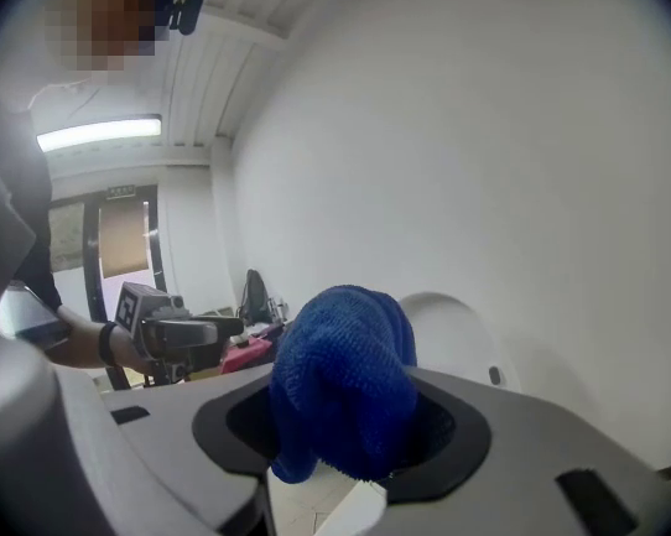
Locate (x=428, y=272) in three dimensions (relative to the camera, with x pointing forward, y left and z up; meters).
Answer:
(0.487, -0.261, -0.015)

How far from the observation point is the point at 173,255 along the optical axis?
1522mm

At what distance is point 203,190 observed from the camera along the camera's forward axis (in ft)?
5.466

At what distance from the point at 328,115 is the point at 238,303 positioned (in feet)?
5.358

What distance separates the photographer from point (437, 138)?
411 millimetres

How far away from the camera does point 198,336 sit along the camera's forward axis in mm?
193

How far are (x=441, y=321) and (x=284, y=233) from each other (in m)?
0.900

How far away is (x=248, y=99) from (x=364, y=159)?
1578 mm

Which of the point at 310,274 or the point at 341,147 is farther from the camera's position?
the point at 310,274

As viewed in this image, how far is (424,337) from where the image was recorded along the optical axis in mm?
425

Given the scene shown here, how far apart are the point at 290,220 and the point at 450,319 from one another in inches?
34.00

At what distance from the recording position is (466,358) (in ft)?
1.146

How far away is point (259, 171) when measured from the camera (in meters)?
1.203

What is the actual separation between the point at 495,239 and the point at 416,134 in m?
0.370

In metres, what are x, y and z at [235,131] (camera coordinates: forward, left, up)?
(1.561, 1.055, 1.410)

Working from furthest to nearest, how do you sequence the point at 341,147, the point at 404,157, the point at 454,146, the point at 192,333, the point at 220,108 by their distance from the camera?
the point at 220,108, the point at 341,147, the point at 404,157, the point at 454,146, the point at 192,333

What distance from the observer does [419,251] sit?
0.501m

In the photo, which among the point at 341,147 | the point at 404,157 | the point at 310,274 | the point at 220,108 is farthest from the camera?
the point at 220,108

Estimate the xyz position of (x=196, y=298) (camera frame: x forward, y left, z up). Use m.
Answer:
(1.618, 1.382, -0.313)

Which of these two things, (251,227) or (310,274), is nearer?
(310,274)

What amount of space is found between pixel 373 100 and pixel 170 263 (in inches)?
81.92

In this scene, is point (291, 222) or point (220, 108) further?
point (220, 108)

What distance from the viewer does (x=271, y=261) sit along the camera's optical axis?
4.017 feet
